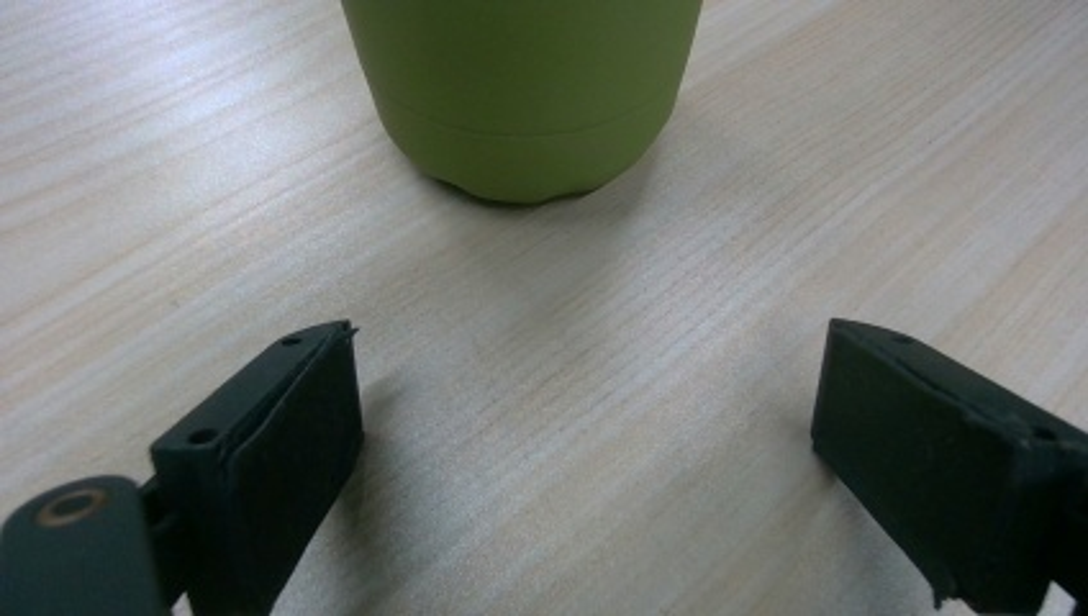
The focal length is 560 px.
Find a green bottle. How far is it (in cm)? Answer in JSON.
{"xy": [524, 96], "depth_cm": 9.6}
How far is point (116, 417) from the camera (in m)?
0.10
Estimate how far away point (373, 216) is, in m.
0.13
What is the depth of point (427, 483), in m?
0.10
